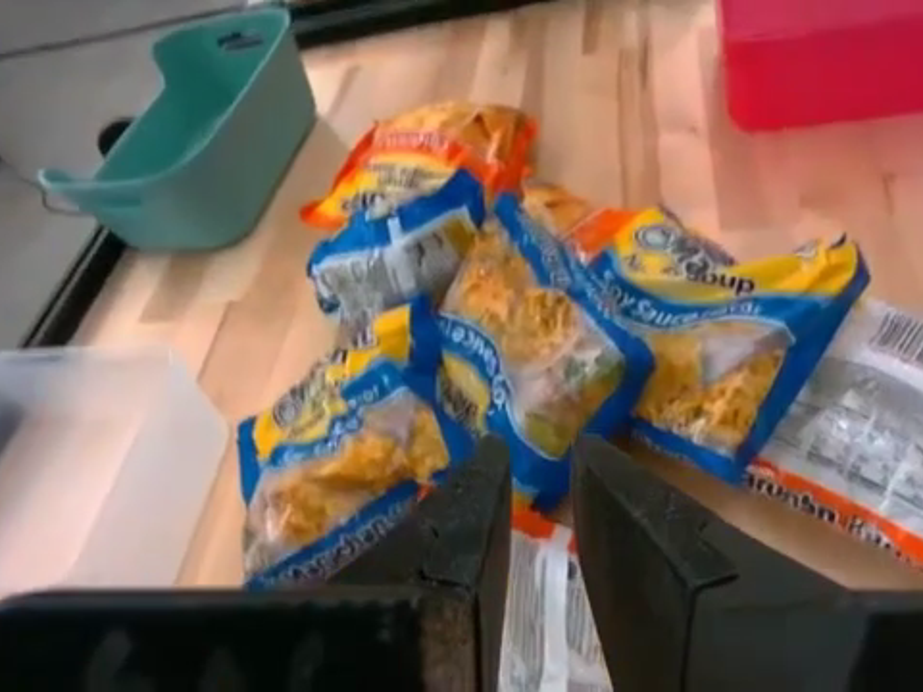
Along where the gripper points, the separation between its tips and the white-and-orange packet near 541,616 is 3 inches.
In the tool frame, the up-or-down offset from the tool line to the white-and-orange packet near 541,616 is 4 inches down.
